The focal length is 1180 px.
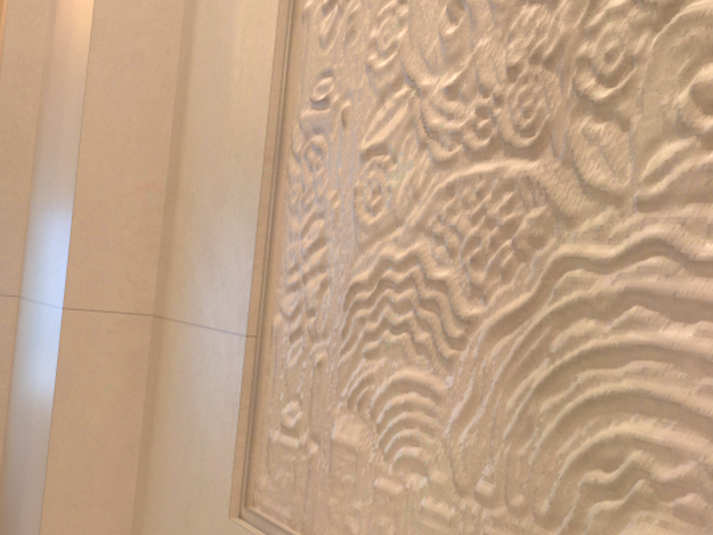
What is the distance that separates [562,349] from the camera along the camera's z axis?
39.3 inches

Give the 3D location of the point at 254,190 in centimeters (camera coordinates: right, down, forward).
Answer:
(-14, -10, 158)

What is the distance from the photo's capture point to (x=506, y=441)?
41.6 inches

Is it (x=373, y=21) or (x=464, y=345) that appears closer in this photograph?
(x=464, y=345)

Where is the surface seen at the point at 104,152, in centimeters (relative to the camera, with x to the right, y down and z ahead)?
(-41, -19, 190)

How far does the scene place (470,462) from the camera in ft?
3.62

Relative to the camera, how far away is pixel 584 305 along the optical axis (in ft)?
3.20

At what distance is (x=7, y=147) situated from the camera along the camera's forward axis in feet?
7.19

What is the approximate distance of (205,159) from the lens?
1779 millimetres

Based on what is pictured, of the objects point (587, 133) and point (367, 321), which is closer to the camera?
point (587, 133)

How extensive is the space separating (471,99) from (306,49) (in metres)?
0.43

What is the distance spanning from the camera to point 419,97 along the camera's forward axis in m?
1.26

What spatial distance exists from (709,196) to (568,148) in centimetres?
18

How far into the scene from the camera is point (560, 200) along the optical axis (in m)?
1.02

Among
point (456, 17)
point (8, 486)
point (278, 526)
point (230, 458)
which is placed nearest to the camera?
point (456, 17)

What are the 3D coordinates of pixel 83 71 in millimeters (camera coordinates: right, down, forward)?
(-445, -320, 1905)

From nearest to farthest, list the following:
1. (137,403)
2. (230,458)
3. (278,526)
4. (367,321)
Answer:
(367,321), (278,526), (230,458), (137,403)

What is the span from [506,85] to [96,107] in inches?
37.9

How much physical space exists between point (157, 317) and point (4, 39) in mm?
663

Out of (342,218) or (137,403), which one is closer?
(342,218)

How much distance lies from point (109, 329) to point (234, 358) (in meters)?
0.40

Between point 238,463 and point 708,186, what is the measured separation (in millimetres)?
875

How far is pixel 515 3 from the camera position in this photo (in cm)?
111
